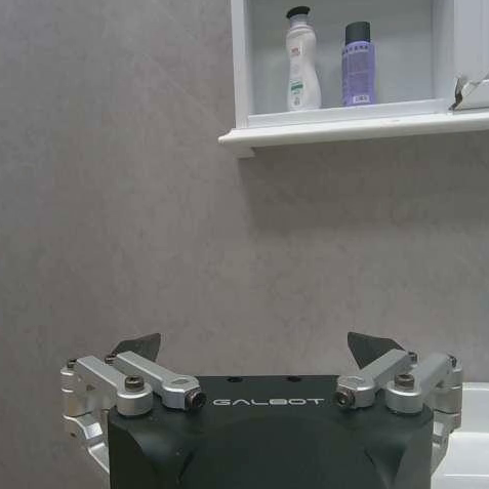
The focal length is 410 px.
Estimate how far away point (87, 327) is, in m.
0.75
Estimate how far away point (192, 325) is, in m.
0.71
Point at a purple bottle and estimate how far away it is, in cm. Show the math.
Pixel: (359, 55)
Edge pixels: (358, 22), (358, 105)
Apparent size = 105 - 22 = 83 px
Physical size ≈ 11.5 cm
Depth = focal length · physical size / apparent size = 410 · 11.5 / 83 = 56.8 cm
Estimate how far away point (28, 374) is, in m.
0.79
